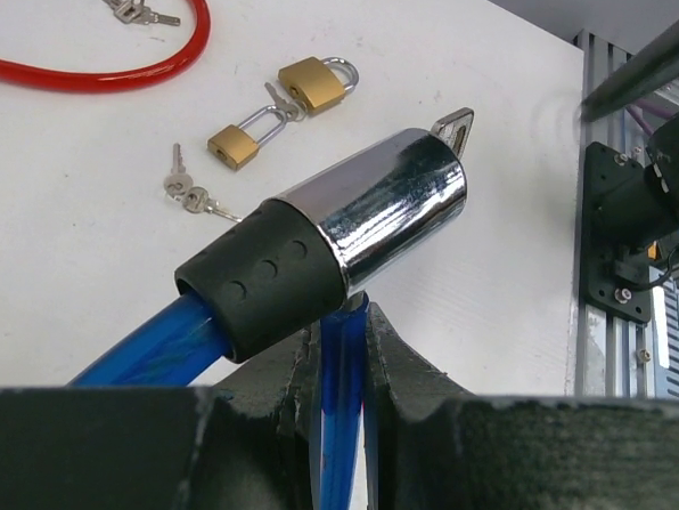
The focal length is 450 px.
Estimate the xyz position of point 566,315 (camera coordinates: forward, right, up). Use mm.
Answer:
(377, 195, -52)

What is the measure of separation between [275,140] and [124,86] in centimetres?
12.0

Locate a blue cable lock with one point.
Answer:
(378, 213)

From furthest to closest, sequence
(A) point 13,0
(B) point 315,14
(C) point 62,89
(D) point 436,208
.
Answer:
(B) point 315,14, (A) point 13,0, (C) point 62,89, (D) point 436,208

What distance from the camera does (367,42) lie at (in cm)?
44.8

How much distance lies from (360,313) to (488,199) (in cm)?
32.5

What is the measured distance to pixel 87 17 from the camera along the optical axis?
364 mm

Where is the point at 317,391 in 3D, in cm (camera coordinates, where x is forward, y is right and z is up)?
(9.5, -0.5, -2.9)

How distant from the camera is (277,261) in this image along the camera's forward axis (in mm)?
79

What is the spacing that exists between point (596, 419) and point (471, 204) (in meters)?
0.383

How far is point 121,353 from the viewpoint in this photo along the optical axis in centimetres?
7.2

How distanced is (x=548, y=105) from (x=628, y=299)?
23.0cm

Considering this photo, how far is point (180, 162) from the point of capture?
33.2 centimetres

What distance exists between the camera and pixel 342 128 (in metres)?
0.392

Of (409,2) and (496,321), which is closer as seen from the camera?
(496,321)

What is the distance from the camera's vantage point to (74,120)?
0.323 meters

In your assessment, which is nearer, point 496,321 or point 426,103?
point 496,321

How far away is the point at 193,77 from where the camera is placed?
0.369 meters
